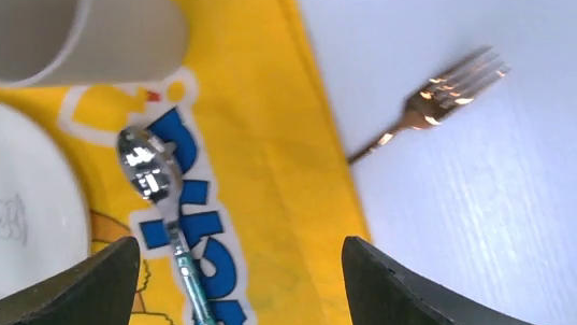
**Question:** If something struck the spoon near (150, 168) on its left as seen in the photo, would the spoon near (150, 168) move toward the edge or the middle of the frame?
**Answer:** the middle

**Question:** If fog creeps into the image from the bottom edge, which of the cup near (41, 6) or the spoon near (150, 168) is swallowed first?
**Answer:** the spoon

**Question:** To help a person at the camera spot the fork near (457, 87), should I tell them it's right or left of the spoon near (150, 168)?
**Answer:** right

**Question:** Starting above the cup near (41, 6), does the gripper need to move right in the image to reach the fork near (457, 87)?
**Answer:** yes

